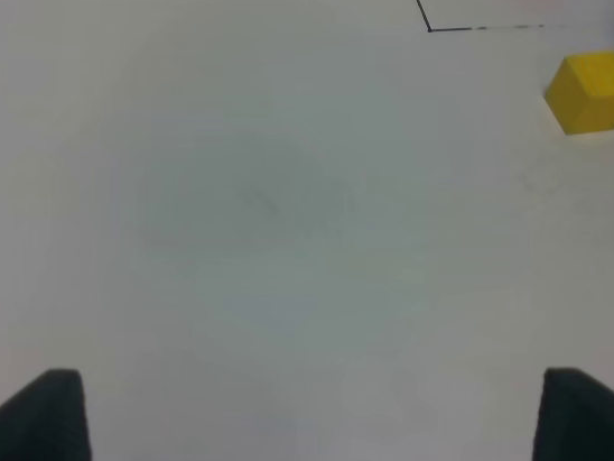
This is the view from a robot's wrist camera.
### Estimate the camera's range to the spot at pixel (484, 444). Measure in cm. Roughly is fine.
32 cm

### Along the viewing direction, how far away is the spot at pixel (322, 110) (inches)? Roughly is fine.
18 in

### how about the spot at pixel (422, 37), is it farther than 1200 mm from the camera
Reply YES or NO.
NO

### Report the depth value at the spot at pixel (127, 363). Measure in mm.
332 mm

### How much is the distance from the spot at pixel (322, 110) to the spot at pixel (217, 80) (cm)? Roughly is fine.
7 cm

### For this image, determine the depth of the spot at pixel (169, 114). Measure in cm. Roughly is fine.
44 cm

